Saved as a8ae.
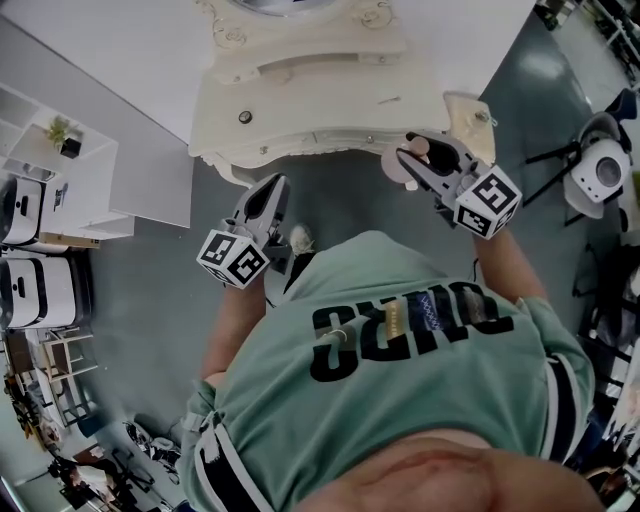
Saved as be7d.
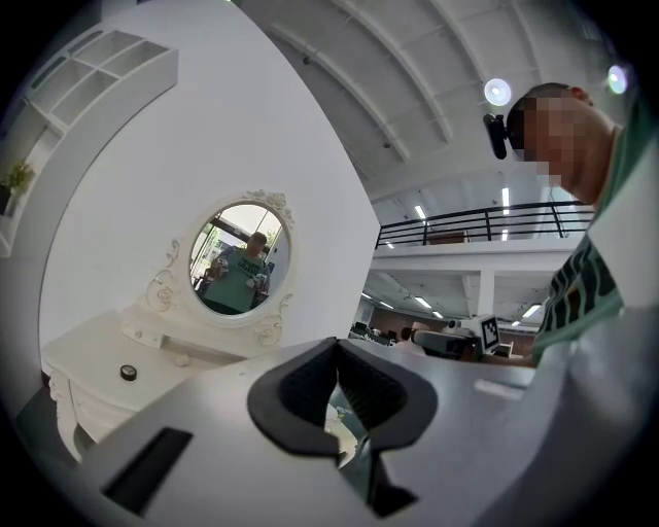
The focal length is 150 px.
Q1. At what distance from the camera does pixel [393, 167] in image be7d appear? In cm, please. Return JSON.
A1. {"value_cm": 450}

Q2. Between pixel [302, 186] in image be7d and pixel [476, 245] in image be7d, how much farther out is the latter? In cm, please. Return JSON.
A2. {"value_cm": 118}

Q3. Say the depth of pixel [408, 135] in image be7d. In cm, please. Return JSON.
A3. {"value_cm": 350}

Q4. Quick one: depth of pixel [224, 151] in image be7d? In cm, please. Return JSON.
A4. {"value_cm": 58}

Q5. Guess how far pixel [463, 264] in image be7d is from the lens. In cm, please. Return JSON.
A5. {"value_cm": 213}

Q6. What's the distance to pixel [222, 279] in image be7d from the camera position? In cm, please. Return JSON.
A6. {"value_cm": 64}

